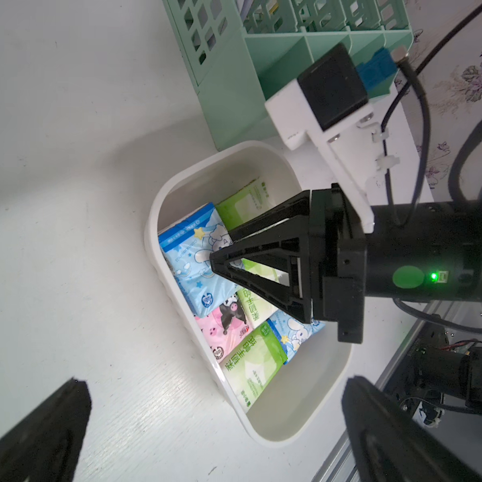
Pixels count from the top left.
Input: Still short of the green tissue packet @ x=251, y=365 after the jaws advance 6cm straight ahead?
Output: Yes
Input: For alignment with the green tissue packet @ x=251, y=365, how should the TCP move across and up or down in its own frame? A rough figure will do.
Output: To line the gripper up with the green tissue packet @ x=251, y=365 in its own frame, it should move 0.03m to the right and 0.13m down.
